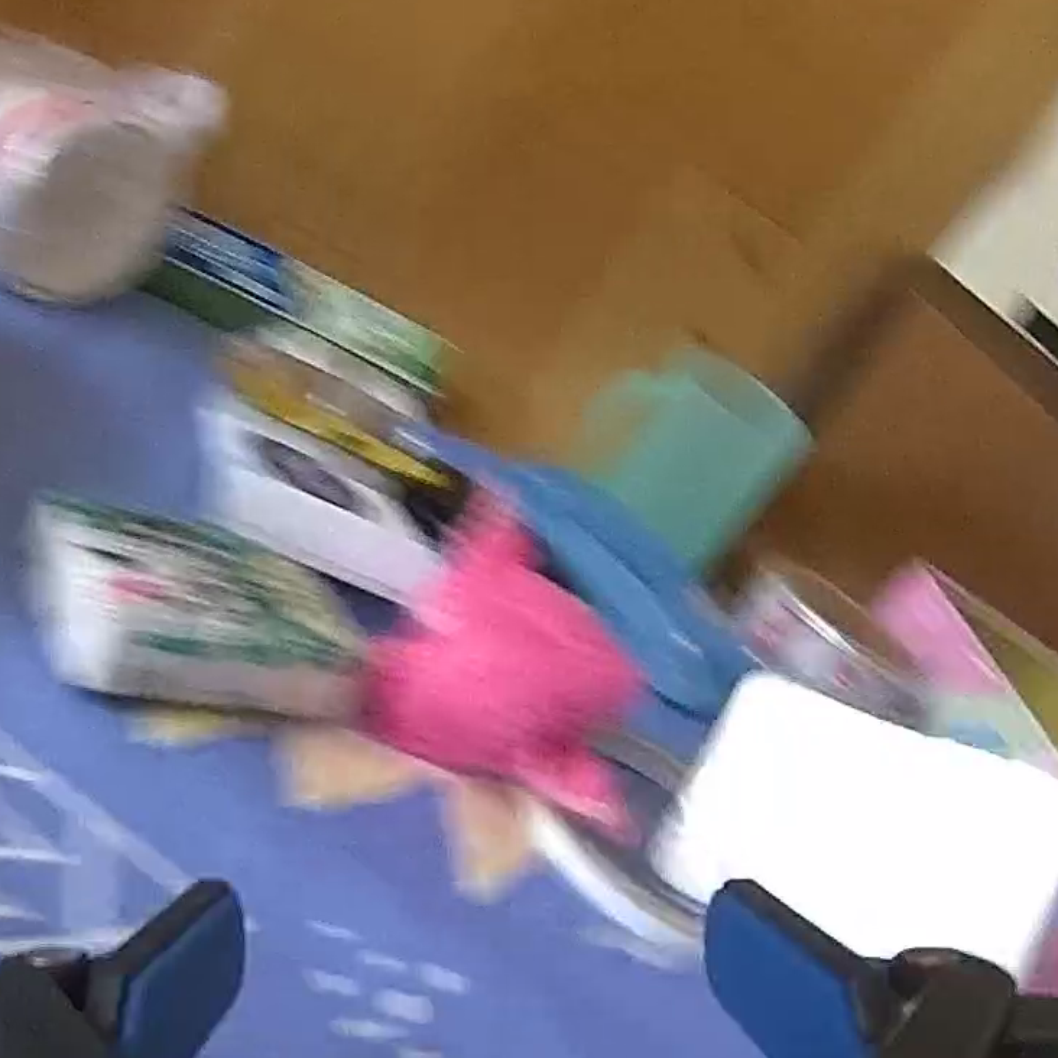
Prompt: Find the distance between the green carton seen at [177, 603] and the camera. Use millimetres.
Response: 223 mm from the camera.

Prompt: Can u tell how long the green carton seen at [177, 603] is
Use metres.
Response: That's around 0.081 m.

